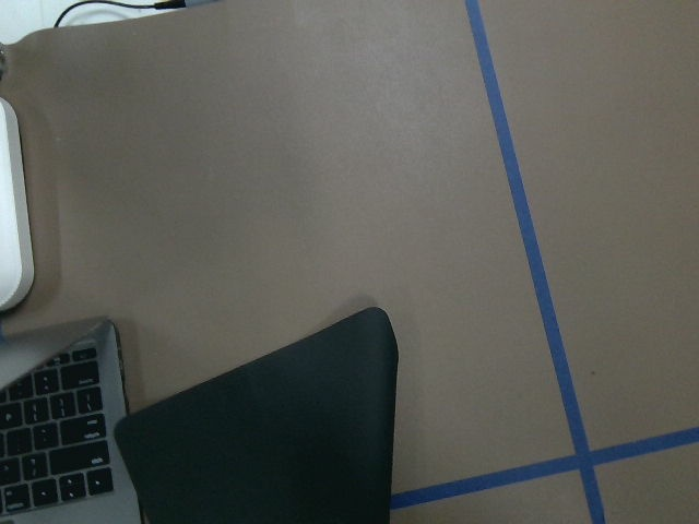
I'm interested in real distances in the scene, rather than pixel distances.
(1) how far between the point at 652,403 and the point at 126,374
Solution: Roughly 37.5 cm
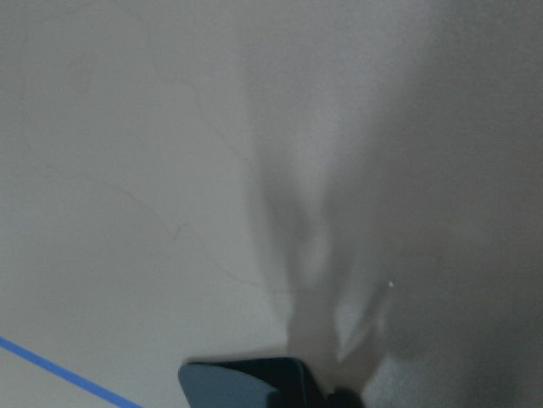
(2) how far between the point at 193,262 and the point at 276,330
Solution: Roughly 4.7 cm
